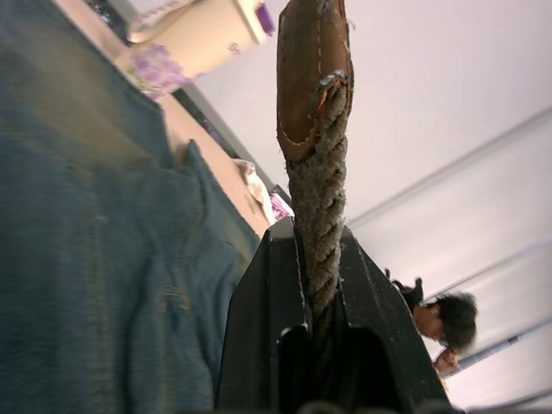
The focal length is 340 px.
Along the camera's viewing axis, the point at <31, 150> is 188 mm out.
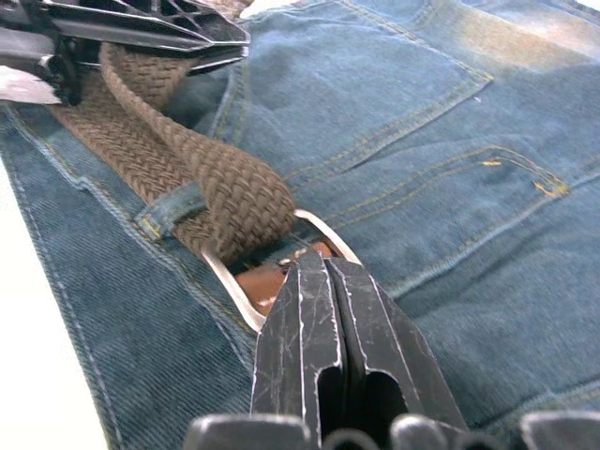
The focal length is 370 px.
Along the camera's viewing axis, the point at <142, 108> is 143 mm out.
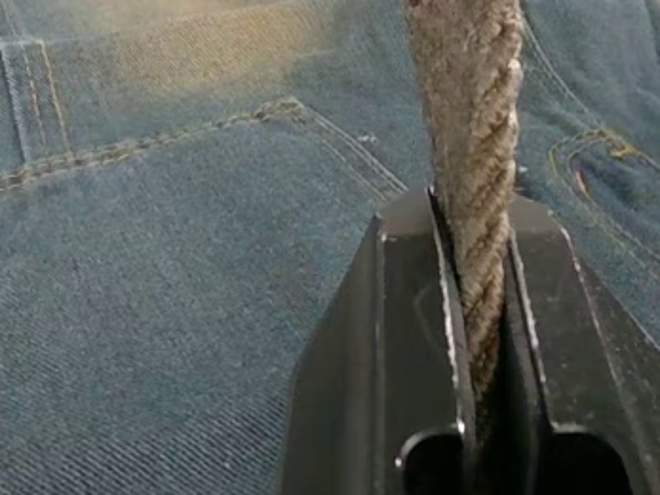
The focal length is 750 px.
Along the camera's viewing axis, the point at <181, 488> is 152 mm out.
